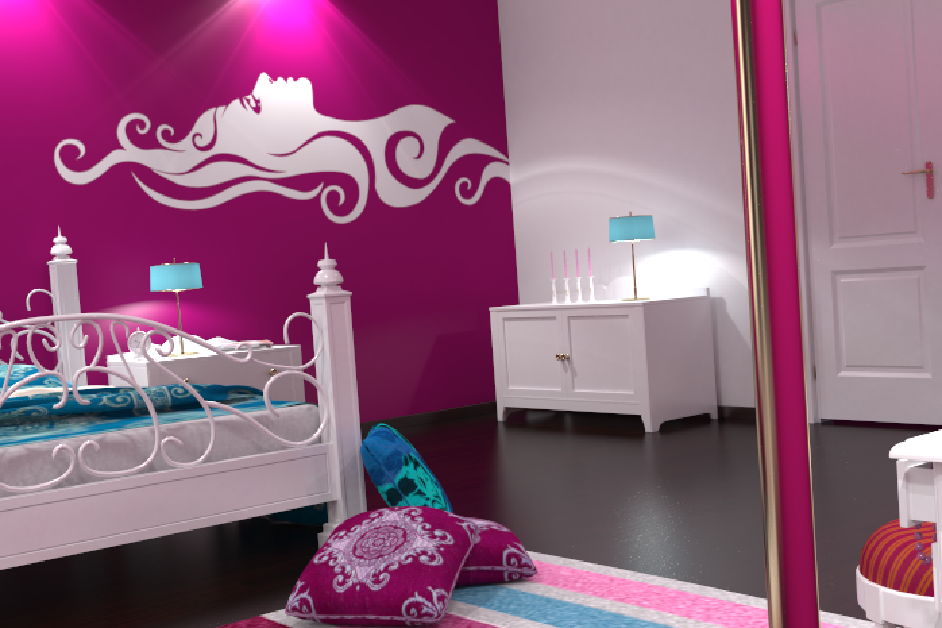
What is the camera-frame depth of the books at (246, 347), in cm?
555.0
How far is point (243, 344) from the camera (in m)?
5.537
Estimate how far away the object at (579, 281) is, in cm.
630.0
